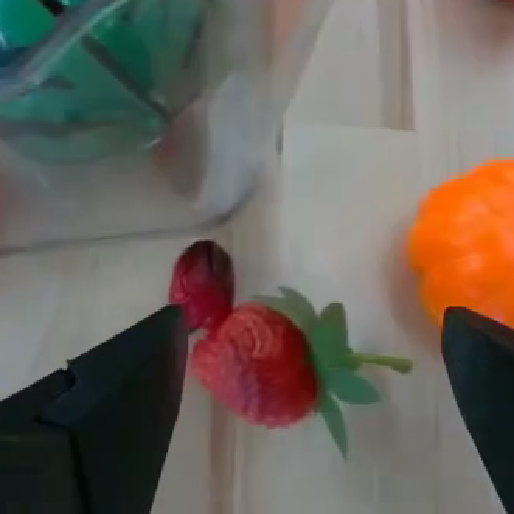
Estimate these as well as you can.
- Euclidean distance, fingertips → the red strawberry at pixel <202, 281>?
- 3.7 cm.
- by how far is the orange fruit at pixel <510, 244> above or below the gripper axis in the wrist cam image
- 1.3 cm up.
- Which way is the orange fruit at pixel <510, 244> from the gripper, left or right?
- Right.
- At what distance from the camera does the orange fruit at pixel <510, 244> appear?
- 12.0 cm.
